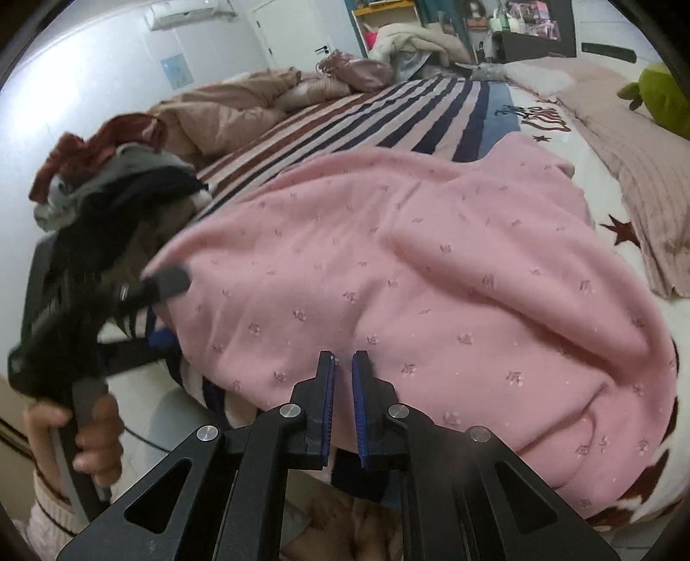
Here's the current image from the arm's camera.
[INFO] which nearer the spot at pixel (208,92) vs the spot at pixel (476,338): spot at pixel (476,338)
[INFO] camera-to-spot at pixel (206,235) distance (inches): 6.9
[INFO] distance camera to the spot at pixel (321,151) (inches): 16.1
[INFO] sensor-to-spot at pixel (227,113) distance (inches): 24.2
